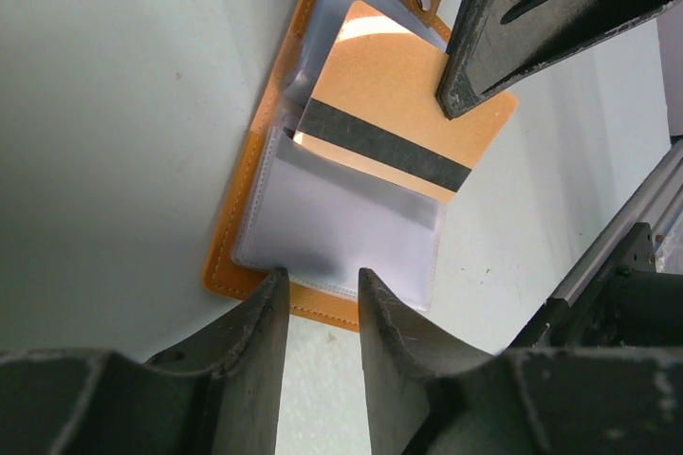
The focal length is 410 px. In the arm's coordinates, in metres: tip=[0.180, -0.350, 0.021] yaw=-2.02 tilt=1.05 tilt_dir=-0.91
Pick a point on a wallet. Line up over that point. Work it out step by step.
Wallet: at (356, 163)
Where the gripper would land: (313, 276)
Offset right in the picture ≈ 0.019 m
Offset up in the picture ≈ 0.044 m
Picture right, in the arm's axes = (cos(yaw), sin(yaw)) = (cos(-2.02), sin(-2.02)) = (-0.434, -0.901)
Picture up, in the arm's axes = (-sin(yaw), cos(yaw)) = (0.901, -0.434)
Move = offset right · picture right + offset up · picture up = 0.019 · (-0.434, -0.901) + 0.044 · (0.901, -0.434) = (0.031, -0.036) m
New position = tip + move = (0.180, -0.350) + (0.031, -0.036) = (0.211, -0.386) m
Length of the move = √(0.031² + (-0.036)²) = 0.048 m
Lined up before the move (within 0.02 m)? 0.048 ≥ 0.02, so no
